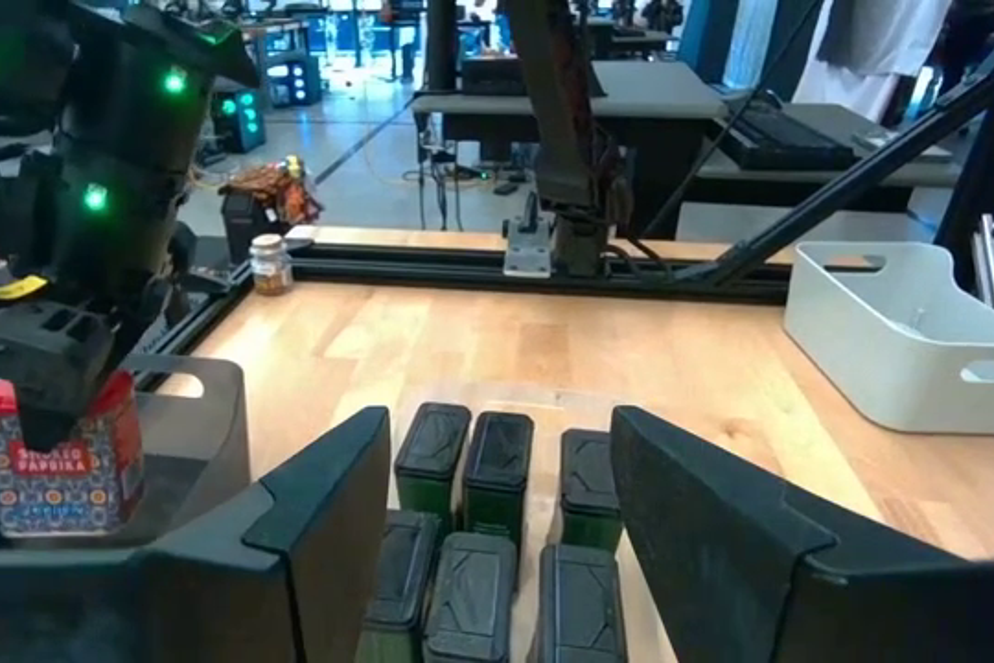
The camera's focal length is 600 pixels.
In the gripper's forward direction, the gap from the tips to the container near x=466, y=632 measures 0.069 m.
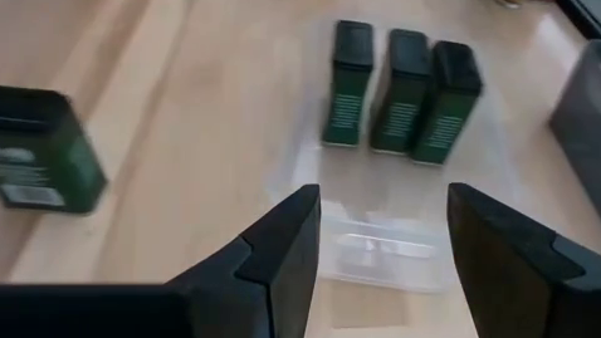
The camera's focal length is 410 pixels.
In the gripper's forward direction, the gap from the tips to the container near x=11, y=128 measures 0.099 m.
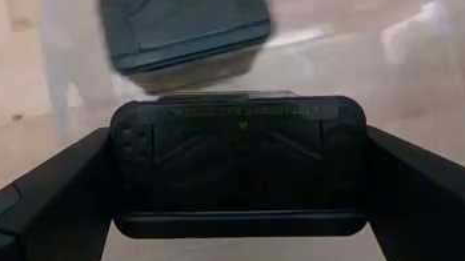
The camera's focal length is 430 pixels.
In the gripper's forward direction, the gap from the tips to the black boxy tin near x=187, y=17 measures 0.046 m.
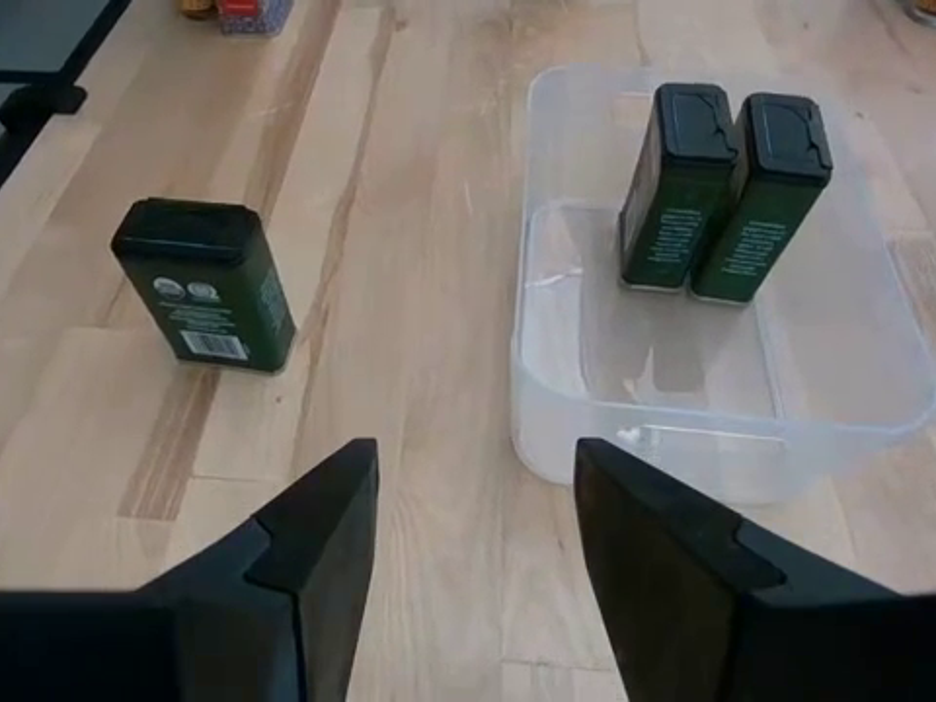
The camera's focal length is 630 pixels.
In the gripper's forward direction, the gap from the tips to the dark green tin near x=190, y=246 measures 0.151 m.
